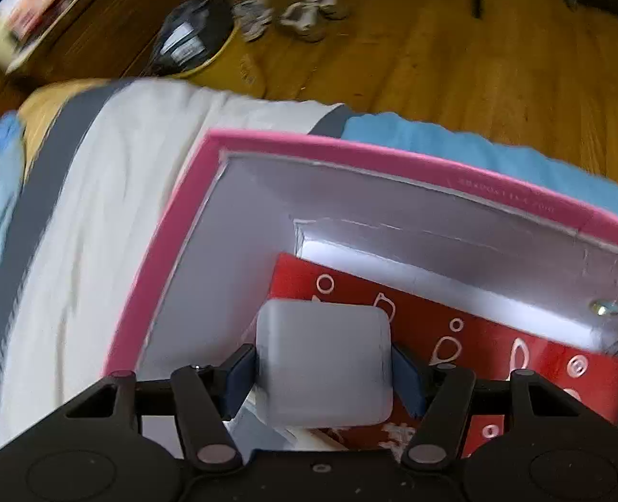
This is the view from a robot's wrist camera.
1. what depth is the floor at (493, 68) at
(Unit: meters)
0.708m
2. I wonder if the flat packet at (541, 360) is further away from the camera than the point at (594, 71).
no
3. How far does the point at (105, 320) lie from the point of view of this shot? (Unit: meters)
0.272m
